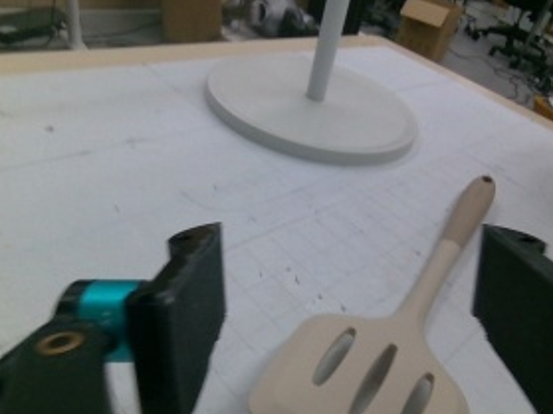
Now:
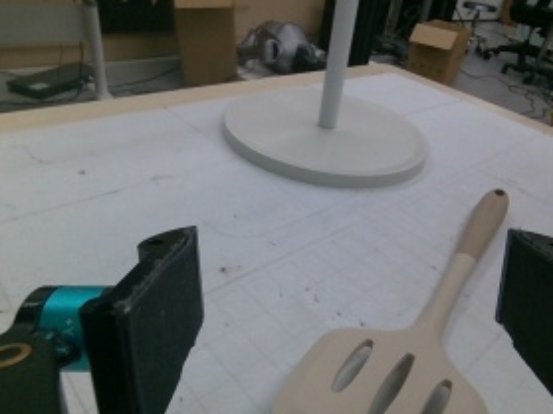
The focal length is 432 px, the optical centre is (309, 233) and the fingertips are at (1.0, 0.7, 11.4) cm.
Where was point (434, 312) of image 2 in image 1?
[417, 300]
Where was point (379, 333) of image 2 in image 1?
[361, 321]
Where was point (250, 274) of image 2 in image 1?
[229, 250]
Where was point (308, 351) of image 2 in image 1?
[287, 337]
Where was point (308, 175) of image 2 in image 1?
[293, 148]
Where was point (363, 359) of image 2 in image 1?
[345, 348]
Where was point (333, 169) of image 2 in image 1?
[320, 143]
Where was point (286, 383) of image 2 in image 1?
[264, 370]
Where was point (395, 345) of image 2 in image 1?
[378, 335]
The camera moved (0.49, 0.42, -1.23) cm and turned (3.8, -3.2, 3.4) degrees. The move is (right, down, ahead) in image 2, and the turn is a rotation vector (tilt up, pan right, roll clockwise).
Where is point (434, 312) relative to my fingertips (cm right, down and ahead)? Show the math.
Same point in image 1: (417, 300)
Lens distortion: small
Without the rotation = (417, 300) rotated by (-3.8, 3.2, -3.4) degrees = (449, 324)
Disparity in x = 449 − 434 = 15 px
Pixels from centre = 449 − 309 = 140 px
Depth = (focal length × move right − pixels from centre × move ahead) / disparity = (432 × 0.49 − 140 × (-1.23)) / 15 = (211.68 − (-172.2)) / 15 = 383.88 / 15 = 25.6 cm
Right of the camera = (x − centre x) × depth / focal length = (434 − 309) × 25.6 / 432 = 7.4 cm
Down from the camera = (y − centre y) × depth / focal length = (312 − 233) × 25.6 / 432 = 4.7 cm
Offset = (right, down, depth) − fingertips = (7.4, 4.7, 25.6) − (1.0, 0.7, 11.4) = (6.4, 4.0, 14.2) cm
Between the fingers? no
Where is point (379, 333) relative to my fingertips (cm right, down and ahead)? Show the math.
Same point in image 1: (361, 321)
Lens distortion: small
Without the rotation = (361, 321) rotated by (-3.8, 3.2, -3.4) degrees = (393, 348)
Disparity in y = 348 − 333 = 15 px
Pixels from centre = 348 − 233 = 115 px
Depth = (focal length × move down − pixels from centre × move ahead) / disparity = (432 × 0.42 − 115 × (-1.23)) / 15 = (181.44 − (-141.45)) / 15 = 322.89 / 15 = 21.5 cm
Right of the camera = (x − centre x) × depth / focal length = (379 − 309) × 21.5 / 432 = 3.5 cm
Down from the camera = (y − centre y) × depth / focal length = (333 − 233) × 21.5 / 432 = 5.0 cm
Offset = (right, down, depth) − fingertips = (3.5, 5.0, 21.5) − (1.0, 0.7, 11.4) = (2.5, 4.3, 10.1) cm
Between the fingers? no
